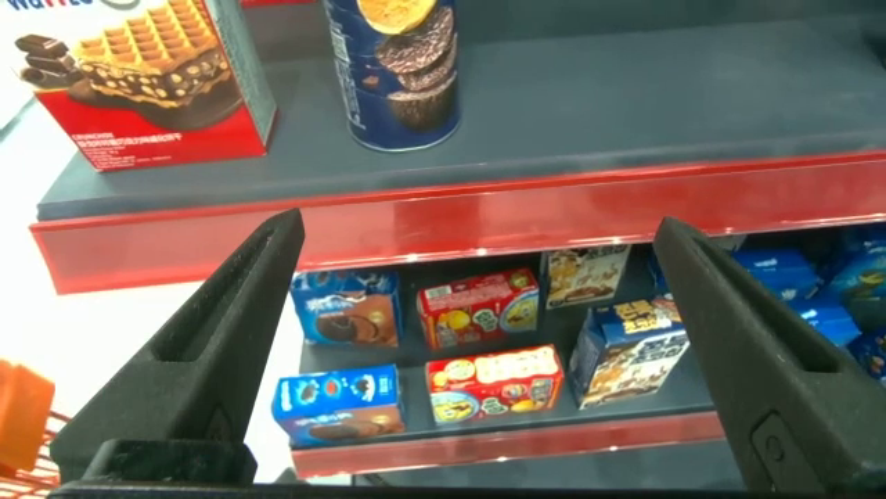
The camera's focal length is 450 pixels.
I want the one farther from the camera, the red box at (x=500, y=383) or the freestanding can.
The more distant is the red box.
